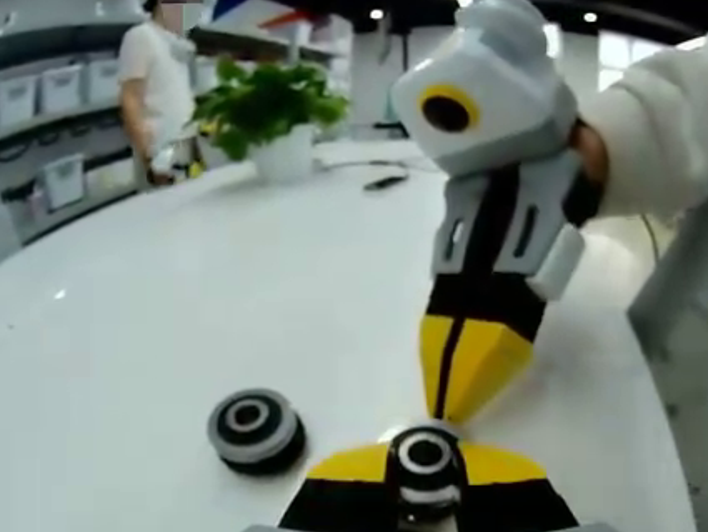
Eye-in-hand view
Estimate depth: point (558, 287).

12 centimeters

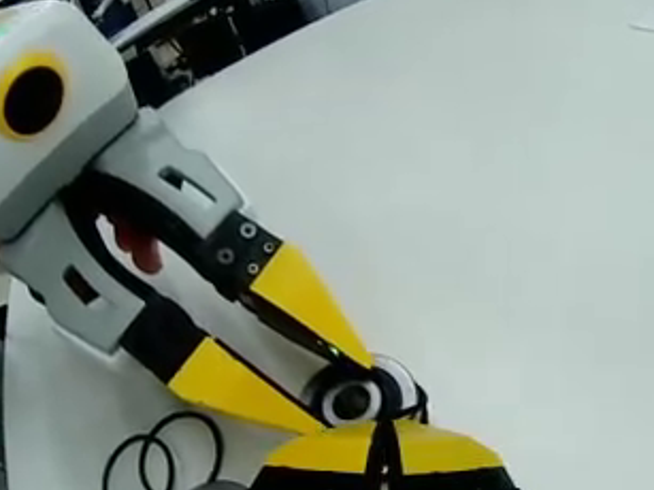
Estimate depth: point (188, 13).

61 centimeters

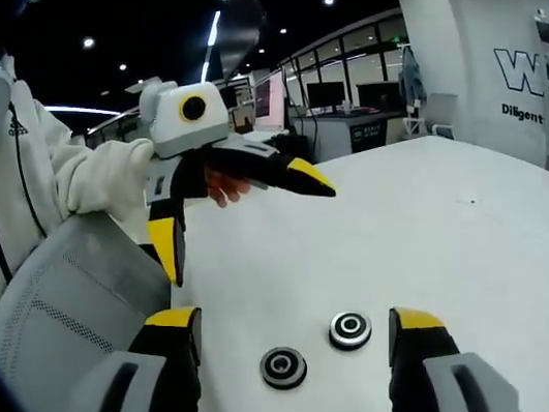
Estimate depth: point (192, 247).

41 centimeters

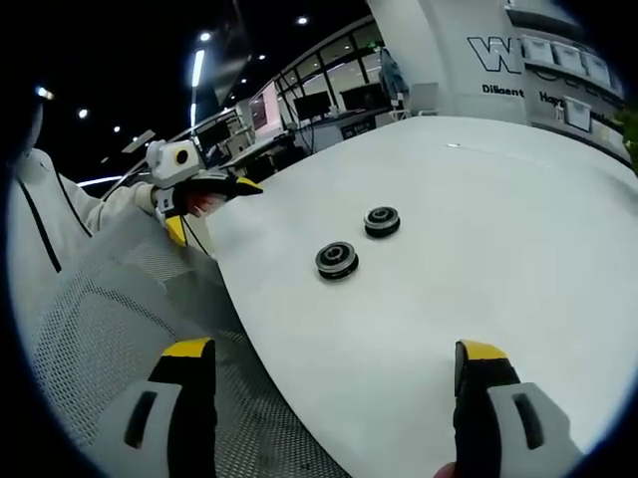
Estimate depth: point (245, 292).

24 centimeters

